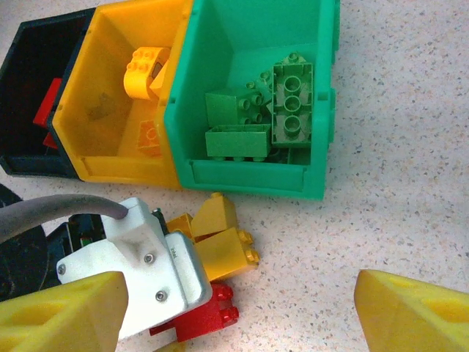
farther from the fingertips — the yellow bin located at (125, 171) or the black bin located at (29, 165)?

The black bin.

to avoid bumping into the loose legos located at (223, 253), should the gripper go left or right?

Right.

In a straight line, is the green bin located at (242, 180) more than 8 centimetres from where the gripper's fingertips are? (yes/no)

Yes.

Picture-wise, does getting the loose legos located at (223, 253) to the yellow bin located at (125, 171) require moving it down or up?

Up.

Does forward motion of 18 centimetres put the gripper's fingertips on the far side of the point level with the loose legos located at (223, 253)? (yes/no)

Yes.

